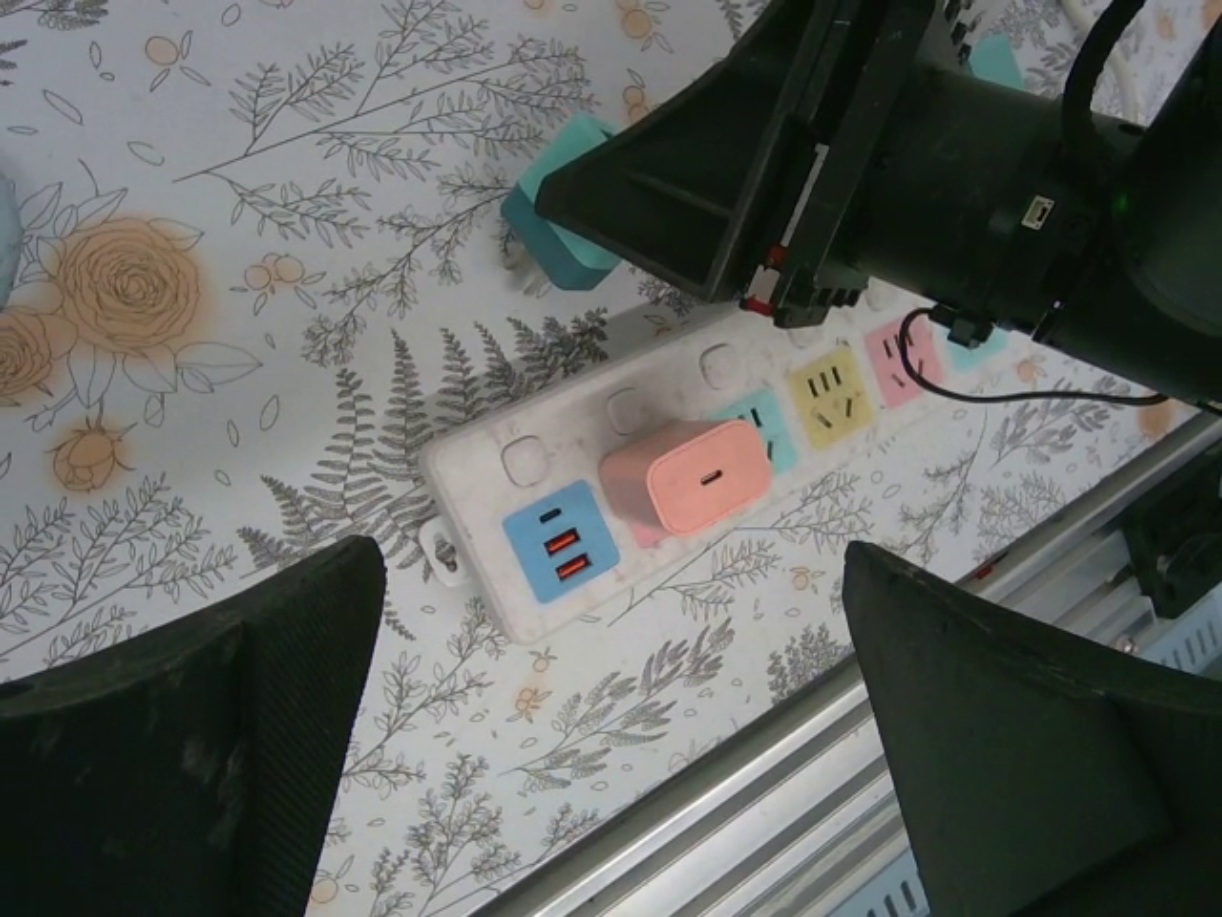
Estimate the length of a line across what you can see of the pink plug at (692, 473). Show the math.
Physical size ~ 5.7 cm
Endpoints: (616, 511), (762, 440)
Size in the image = sqrt((762 - 616)**2 + (511 - 440)**2) = 162 px
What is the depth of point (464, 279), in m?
0.28
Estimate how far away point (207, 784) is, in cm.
8.6
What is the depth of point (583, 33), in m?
0.29
